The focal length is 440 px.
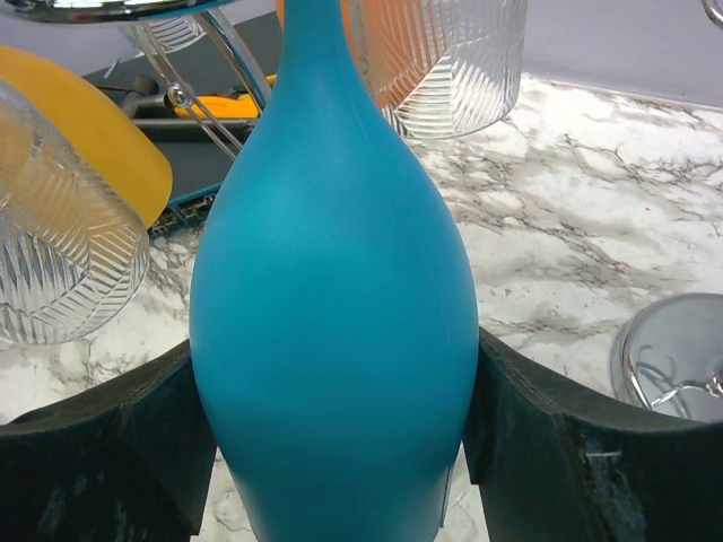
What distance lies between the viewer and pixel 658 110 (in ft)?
1.566

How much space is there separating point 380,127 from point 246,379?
5.3 cm

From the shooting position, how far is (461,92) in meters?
0.165

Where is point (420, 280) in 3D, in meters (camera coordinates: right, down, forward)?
(0.010, 0.001, 0.081)

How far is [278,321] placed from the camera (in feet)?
0.255

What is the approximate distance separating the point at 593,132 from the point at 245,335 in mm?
504

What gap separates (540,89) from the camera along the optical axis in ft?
1.704

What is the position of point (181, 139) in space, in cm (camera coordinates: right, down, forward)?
(-20.6, -15.1, 49.4)

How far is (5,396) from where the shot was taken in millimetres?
416

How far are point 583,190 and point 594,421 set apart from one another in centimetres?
42.8

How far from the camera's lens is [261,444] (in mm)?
87

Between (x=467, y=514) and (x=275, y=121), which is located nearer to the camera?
(x=275, y=121)

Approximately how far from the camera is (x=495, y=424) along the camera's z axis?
4.15 inches

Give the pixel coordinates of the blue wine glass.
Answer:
(339, 339)

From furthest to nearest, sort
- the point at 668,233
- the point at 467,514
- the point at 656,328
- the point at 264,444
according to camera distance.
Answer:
the point at 668,233 → the point at 656,328 → the point at 467,514 → the point at 264,444

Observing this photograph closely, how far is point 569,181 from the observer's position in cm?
44.5

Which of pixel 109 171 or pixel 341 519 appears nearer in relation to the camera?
pixel 341 519

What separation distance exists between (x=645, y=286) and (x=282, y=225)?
397 mm
